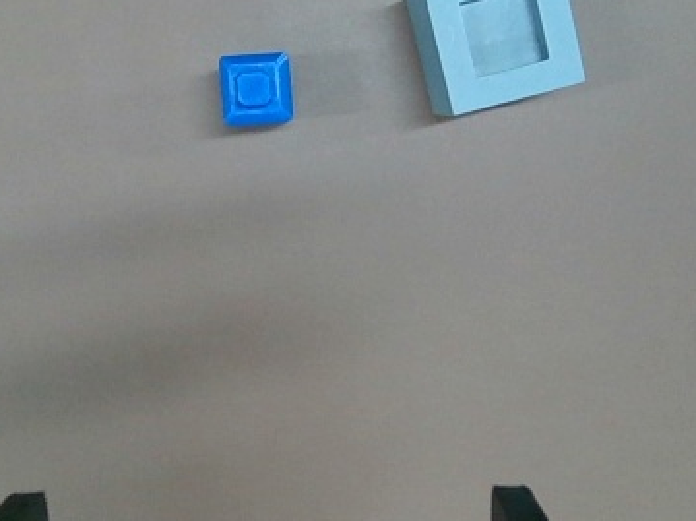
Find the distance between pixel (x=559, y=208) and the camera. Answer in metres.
0.59 m
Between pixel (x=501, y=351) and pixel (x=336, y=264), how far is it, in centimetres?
15 cm
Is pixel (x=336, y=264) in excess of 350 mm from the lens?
yes
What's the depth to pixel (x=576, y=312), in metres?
0.60 m
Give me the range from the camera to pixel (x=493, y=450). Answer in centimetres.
62 cm
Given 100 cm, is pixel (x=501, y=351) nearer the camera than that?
yes
